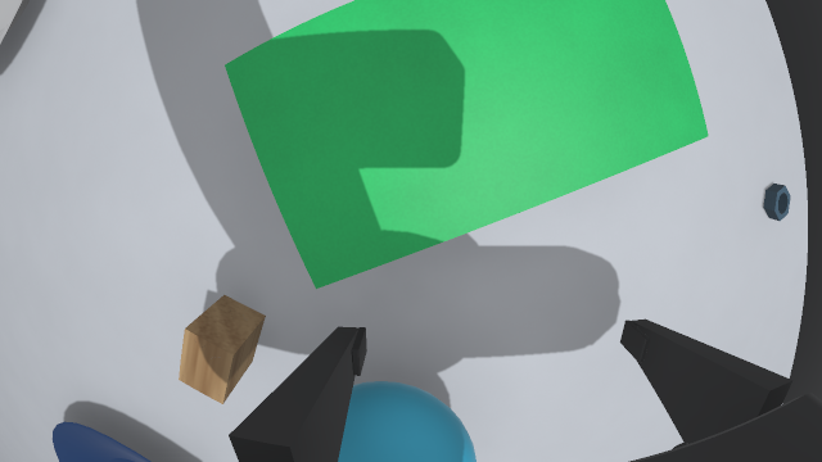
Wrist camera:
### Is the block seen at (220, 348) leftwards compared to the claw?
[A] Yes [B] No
[A]

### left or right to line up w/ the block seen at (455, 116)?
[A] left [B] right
[A]

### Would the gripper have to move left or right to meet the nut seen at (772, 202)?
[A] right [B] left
[A]

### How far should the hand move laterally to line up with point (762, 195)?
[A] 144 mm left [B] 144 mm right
[B]

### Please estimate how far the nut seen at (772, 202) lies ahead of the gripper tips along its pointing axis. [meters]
0.011 m.

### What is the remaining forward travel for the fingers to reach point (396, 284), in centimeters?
1.3 cm.

